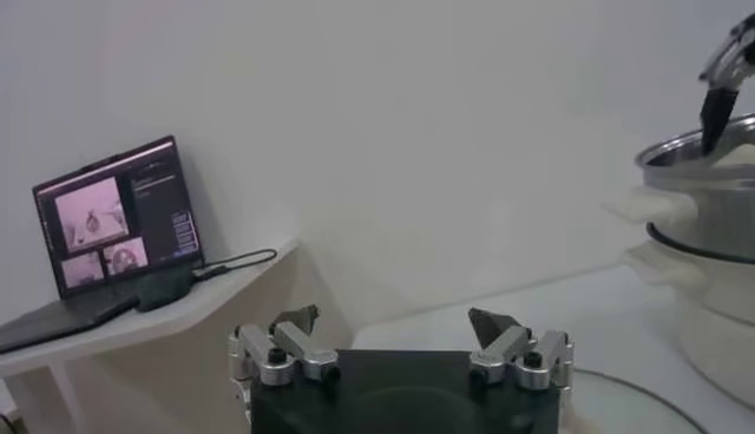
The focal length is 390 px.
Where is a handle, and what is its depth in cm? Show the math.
Pixel: (658, 269)
Endpoints: (627, 250), (695, 288)
Size in pixels = sqrt((695 - 627)**2 + (288 - 250)**2) = 78 px
Actual size ~ 7.5 cm
Distance = focal length * actual size / size in pixels = 390 * 7.5 / 78 = 37.5 cm
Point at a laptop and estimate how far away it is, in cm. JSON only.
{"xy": [113, 208], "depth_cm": 79.8}
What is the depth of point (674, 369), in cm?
41.0
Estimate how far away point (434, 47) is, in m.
0.668
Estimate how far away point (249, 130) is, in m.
0.753
